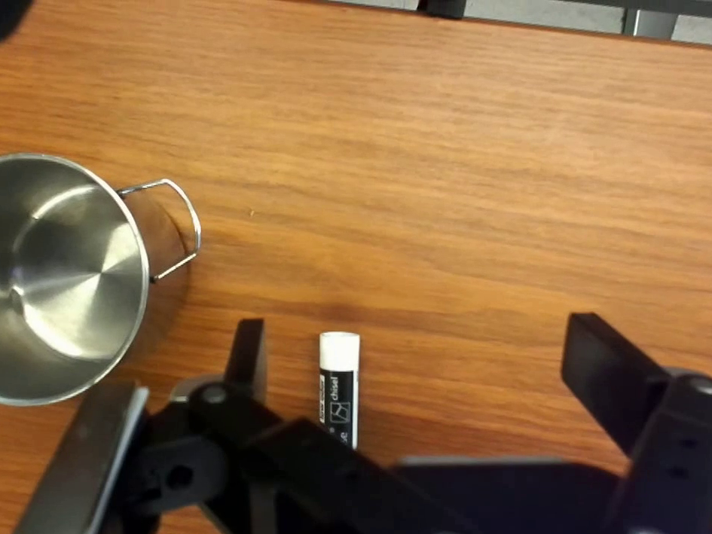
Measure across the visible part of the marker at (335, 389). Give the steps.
Actual size: about 1.8 cm
Opposite edges: (320, 389), (357, 390)
Size in the image = sqrt((357 - 320)^2 + (390 - 389)^2) = 37 px
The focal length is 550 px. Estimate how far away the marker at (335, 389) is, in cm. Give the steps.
Depth = focal length * actual size / size in the image = 550 * 1.8 / 37 = 26.8 cm
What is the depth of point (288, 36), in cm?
26.7
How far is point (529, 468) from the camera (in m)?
0.09
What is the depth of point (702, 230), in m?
0.26
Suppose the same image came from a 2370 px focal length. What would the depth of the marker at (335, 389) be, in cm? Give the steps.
Depth = focal length * actual size / size in the image = 2370 * 1.8 / 37 = 115.3 cm
